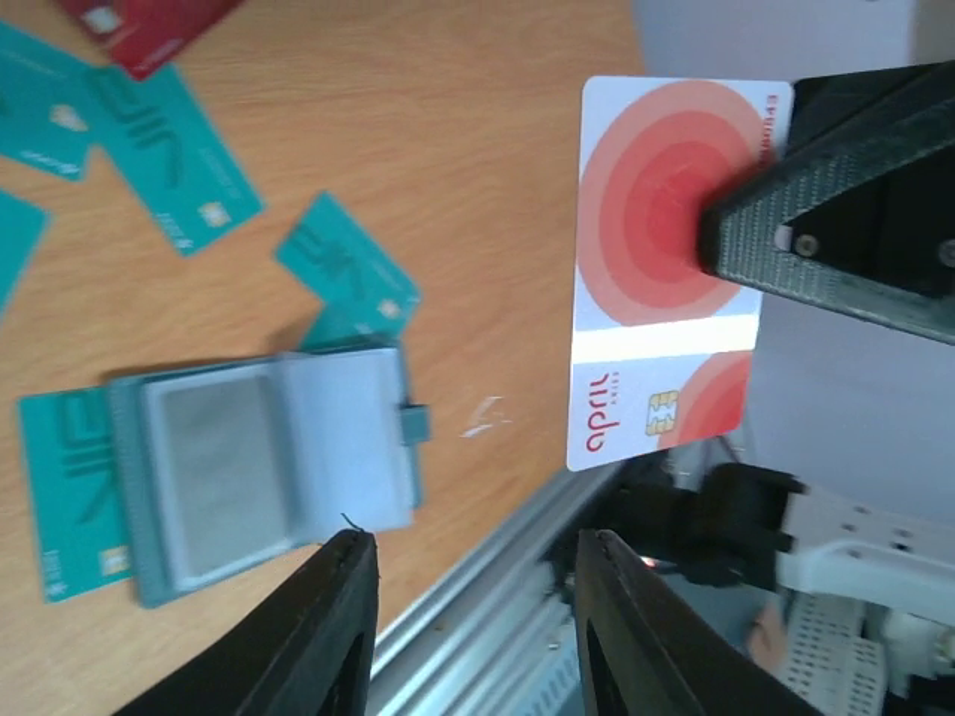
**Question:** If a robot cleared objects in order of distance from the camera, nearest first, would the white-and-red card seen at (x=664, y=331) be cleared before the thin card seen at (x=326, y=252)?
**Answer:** Yes

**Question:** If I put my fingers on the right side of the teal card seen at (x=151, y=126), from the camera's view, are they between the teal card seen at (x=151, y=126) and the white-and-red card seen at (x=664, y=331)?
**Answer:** Yes

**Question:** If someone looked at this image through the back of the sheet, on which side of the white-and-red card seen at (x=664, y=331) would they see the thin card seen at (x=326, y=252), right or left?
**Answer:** Right

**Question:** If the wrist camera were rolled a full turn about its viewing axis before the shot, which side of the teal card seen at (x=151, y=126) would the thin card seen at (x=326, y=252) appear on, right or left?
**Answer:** Right

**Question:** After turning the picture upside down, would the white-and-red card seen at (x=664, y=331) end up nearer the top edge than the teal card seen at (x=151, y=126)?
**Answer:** Yes

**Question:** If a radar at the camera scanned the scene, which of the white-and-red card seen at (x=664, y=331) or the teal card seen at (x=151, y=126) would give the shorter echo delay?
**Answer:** The white-and-red card

